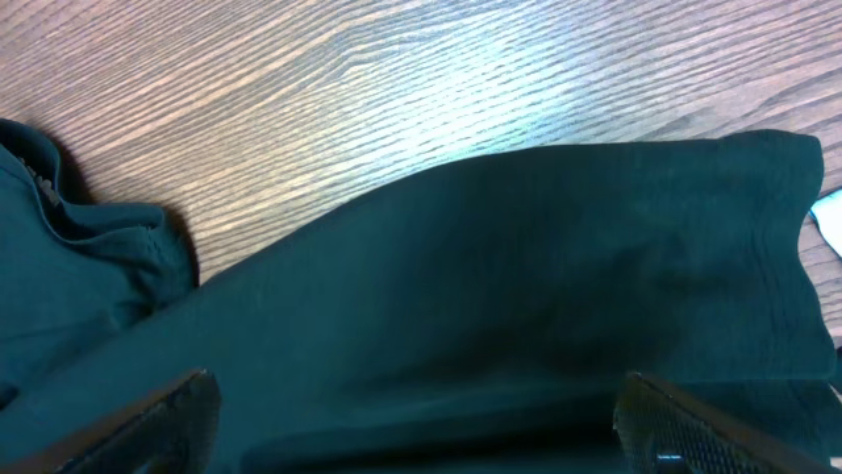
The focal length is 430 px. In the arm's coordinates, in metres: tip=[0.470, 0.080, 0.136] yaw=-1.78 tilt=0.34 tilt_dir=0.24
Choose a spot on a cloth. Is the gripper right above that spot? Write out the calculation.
Cloth: at (419, 341)
Where the gripper would land: (457, 272)
Offset right in the image ~ -0.020 m
Offset up in the image ~ -0.039 m
Image right, in the arm's axes = (cos(yaw), sin(yaw)) = (cos(-1.78), sin(-1.78)) = (-0.208, -0.978)
Image up, in the arm's axes = (-sin(yaw), cos(yaw)) = (0.978, -0.208)
Move = offset right * image right + offset up * image up = -0.020 * (-0.208, -0.978) + (-0.039) * (0.978, -0.208) = (-0.034, 0.028) m
Goal = tip + move = (0.470, 0.080) + (-0.034, 0.028) = (0.436, 0.108) m
Length of the move = sqrt((-0.034)**2 + 0.028**2) = 0.044 m
Lined up (within 0.02 m)? 0.044 >= 0.02, so no
